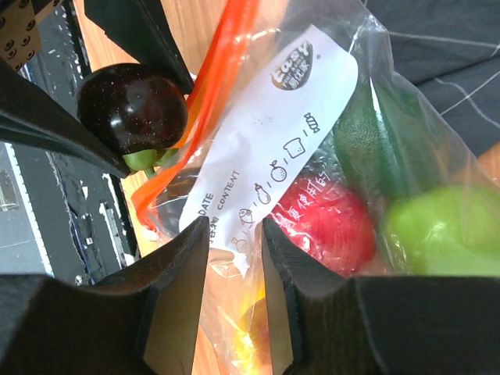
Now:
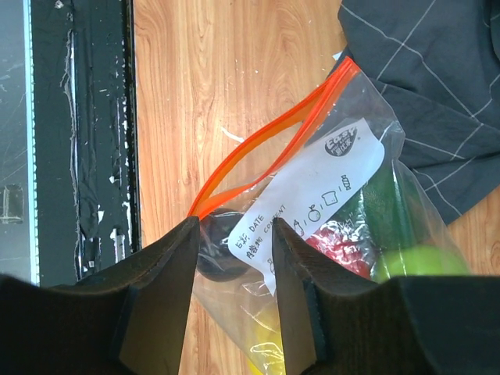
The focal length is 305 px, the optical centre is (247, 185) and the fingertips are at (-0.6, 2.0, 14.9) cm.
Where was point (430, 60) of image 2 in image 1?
out of view
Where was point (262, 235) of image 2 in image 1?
[216, 214]
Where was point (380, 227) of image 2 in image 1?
[362, 178]
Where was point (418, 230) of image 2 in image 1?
[420, 173]
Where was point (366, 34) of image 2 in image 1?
out of view
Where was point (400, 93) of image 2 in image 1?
out of view
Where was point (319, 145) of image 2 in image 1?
[263, 81]
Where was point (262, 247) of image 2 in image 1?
[221, 226]
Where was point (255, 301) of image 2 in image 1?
[224, 283]
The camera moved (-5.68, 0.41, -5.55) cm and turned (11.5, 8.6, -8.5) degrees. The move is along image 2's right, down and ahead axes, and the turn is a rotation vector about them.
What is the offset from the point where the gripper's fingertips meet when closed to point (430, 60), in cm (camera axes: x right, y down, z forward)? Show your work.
In image 1: out of view, so can't triangulate
Estimated depth ≈ 26.2 cm
Right of the camera ≈ 16.0 cm
Down from the camera ≈ -10.9 cm
From the fingertips = (right, down, depth) - fingertips = (16.0, -10.9, 26.2) - (-0.6, 2.0, 14.9) = (16.6, -12.9, 11.3) cm
Between the fingers? no
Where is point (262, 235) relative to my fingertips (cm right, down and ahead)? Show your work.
In image 1: (216, 214)
Lens distortion: small
Without the rotation = (216, 214) rotated by (-11.5, -8.6, 8.5) degrees = (157, 271)
Disparity in x = 157 - 262 = -105 px
Pixels from centre = 157 - 247 = -90 px
Depth = (focal length * move right - pixels from centre * move ahead) / disparity = (305 * (-5.68) - (-90) * (-5.55)) / (-105) = (-1732.4 - 499.5) / (-105) = -2231.9 / (-105) = 21.3 cm
Right of the camera = (x - centre x) * depth / focal length = (262 - 247) * 21.3 / 305 = 1.0 cm
Down from the camera = (y - centre y) * depth / focal length = (235 - 185) * 21.3 / 305 = 3.5 cm
From the fingertips = (right, down, depth) - fingertips = (1.0, 3.5, 21.3) - (-0.6, 2.0, 14.9) = (1.6, 1.5, 6.4) cm
Between the fingers? no
